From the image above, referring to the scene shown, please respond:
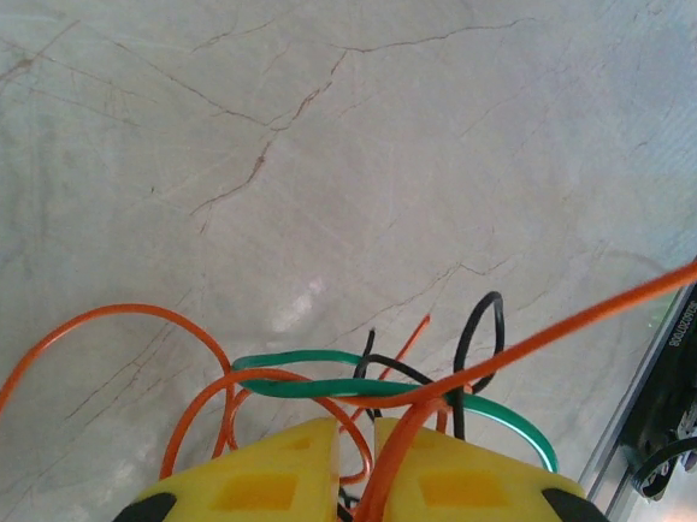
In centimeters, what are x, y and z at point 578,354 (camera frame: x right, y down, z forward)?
(11.9, 4.8, 24.1)

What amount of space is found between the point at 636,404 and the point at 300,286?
10.19 inches

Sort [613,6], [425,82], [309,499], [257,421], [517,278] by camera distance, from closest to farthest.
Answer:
[309,499]
[257,421]
[425,82]
[517,278]
[613,6]

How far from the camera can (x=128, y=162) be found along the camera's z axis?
0.353ft

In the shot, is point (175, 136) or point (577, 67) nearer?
point (175, 136)

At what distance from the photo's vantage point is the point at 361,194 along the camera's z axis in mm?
148

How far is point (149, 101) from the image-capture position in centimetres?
10.9

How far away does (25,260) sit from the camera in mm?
97

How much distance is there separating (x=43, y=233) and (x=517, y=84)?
0.175m

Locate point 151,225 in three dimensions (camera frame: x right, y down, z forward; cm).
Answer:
(-4.6, -0.8, 11.1)

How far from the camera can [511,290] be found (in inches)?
7.89

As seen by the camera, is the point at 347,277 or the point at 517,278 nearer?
the point at 347,277

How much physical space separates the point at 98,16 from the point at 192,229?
1.97 inches

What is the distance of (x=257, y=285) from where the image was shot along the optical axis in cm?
12.9

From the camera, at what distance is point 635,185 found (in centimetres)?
26.6

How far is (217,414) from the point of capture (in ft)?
0.411

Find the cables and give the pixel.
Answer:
[372,389]

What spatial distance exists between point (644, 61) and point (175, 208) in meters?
0.273
